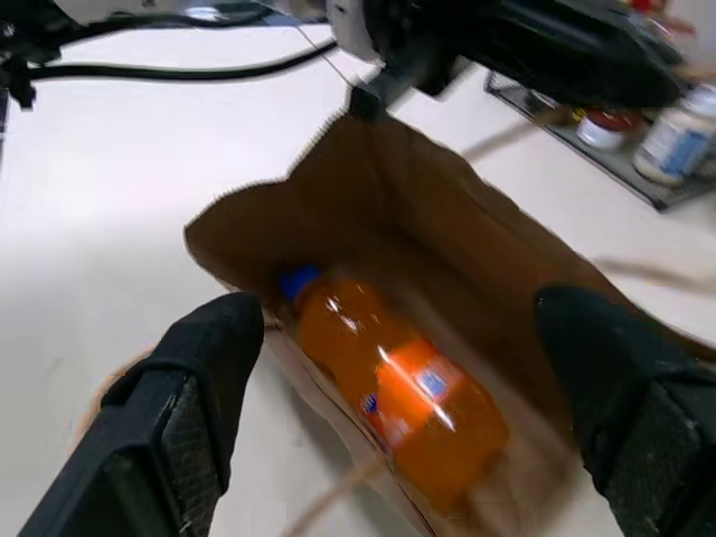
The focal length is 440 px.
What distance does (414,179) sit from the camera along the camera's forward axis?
0.269 meters

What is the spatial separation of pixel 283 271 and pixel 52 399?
15.7cm

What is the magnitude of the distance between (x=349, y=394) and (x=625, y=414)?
182 millimetres

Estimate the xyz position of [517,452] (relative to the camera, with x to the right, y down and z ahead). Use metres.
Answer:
(0.096, 0.108, 0.257)

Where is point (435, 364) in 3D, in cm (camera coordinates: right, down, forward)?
(4.4, 5.1, 23.6)

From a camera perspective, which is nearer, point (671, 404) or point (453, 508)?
point (671, 404)

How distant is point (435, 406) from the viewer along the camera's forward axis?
0.722ft

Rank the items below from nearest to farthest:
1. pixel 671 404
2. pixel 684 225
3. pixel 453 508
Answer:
pixel 671 404 < pixel 453 508 < pixel 684 225

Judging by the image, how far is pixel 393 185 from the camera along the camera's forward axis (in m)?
0.282

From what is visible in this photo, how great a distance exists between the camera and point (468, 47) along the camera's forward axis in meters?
0.168

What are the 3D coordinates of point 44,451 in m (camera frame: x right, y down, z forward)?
(-0.171, 0.101, 0.241)

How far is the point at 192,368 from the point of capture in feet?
0.220

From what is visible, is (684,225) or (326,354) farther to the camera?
(684,225)

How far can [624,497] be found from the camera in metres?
0.069

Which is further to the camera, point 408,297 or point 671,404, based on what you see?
point 408,297

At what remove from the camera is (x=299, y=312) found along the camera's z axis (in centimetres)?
27.8

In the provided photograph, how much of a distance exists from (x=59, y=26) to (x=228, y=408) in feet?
0.682

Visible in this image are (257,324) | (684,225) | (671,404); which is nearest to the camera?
(671,404)

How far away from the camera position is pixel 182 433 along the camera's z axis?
0.063 m

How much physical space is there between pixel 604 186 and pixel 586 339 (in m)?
0.490

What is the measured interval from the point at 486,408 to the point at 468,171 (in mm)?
131

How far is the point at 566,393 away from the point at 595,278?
14.3 cm

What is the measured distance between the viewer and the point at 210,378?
0.229ft
